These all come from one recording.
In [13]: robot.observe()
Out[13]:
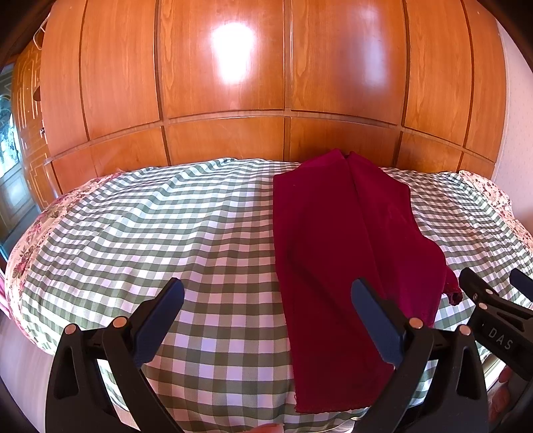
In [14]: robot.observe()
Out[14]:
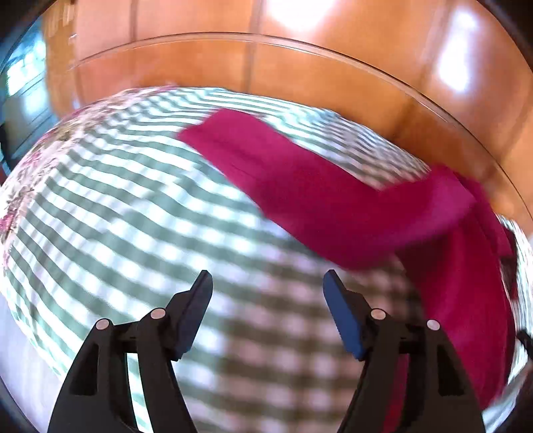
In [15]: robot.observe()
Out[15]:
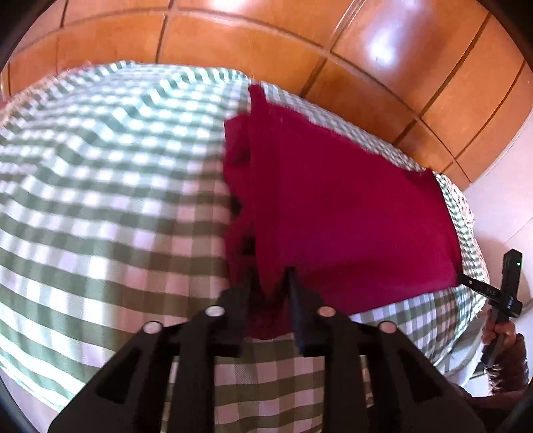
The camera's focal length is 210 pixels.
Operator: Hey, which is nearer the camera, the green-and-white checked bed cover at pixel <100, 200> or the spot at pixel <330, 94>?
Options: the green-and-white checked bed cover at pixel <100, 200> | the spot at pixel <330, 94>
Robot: the green-and-white checked bed cover at pixel <100, 200>
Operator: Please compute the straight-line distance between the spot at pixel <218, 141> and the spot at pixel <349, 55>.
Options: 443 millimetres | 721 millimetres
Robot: 443 millimetres
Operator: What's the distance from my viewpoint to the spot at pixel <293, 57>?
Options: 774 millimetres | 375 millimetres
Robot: 375 millimetres
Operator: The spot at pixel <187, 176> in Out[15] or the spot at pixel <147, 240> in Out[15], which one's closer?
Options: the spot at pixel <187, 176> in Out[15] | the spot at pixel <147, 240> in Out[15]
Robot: the spot at pixel <147, 240> in Out[15]
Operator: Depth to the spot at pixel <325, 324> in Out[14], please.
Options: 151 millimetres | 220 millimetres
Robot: 151 millimetres
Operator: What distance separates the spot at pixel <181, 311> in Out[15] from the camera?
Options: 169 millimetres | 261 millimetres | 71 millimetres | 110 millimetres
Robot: 110 millimetres
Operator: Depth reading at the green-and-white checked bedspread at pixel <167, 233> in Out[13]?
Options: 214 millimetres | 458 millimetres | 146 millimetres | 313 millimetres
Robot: 313 millimetres
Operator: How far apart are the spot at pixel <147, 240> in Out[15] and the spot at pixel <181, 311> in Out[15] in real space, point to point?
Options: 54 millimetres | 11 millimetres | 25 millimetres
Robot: 54 millimetres
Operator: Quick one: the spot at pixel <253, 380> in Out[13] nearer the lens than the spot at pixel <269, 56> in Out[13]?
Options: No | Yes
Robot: Yes
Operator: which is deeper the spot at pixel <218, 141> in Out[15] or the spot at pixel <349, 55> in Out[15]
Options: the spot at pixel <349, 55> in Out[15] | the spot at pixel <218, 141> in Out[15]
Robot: the spot at pixel <349, 55> in Out[15]
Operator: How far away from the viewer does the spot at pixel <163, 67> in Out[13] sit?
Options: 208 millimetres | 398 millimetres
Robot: 398 millimetres
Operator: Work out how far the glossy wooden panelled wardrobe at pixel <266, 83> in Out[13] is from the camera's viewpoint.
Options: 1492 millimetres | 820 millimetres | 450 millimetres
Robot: 450 millimetres
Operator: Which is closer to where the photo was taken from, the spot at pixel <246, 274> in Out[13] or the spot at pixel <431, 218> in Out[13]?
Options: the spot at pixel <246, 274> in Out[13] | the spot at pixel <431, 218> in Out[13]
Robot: the spot at pixel <246, 274> in Out[13]
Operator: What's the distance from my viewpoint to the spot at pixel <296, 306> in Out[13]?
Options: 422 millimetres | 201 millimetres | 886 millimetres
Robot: 201 millimetres
